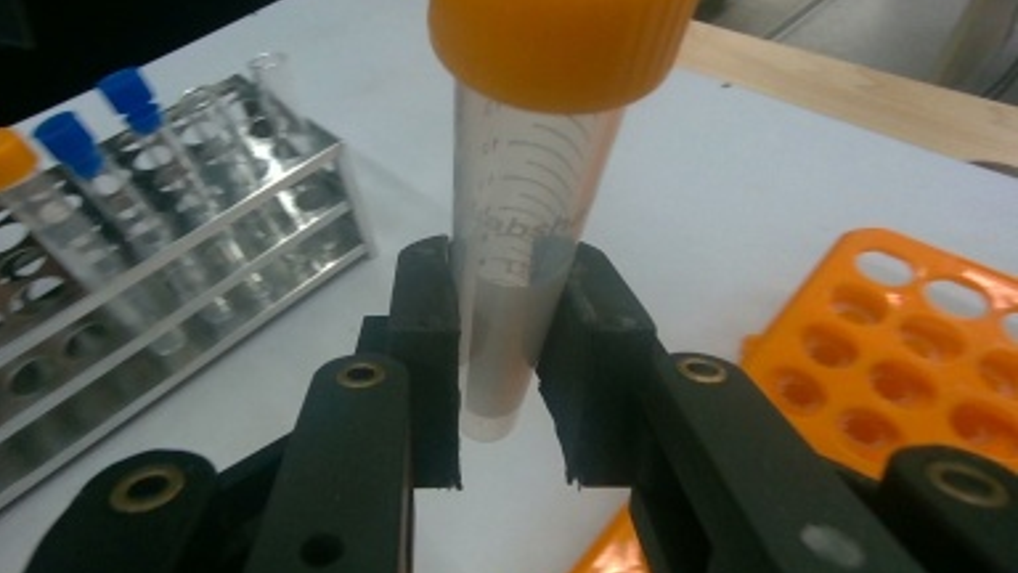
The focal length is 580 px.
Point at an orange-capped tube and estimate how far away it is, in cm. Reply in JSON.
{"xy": [555, 41], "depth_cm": 4.5}
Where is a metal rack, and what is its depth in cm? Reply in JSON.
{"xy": [25, 372], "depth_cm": 23.3}
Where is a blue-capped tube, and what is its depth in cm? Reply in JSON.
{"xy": [144, 229], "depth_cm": 23.3}
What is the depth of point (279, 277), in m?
0.284
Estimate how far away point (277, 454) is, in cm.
7.1
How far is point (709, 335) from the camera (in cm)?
25.3
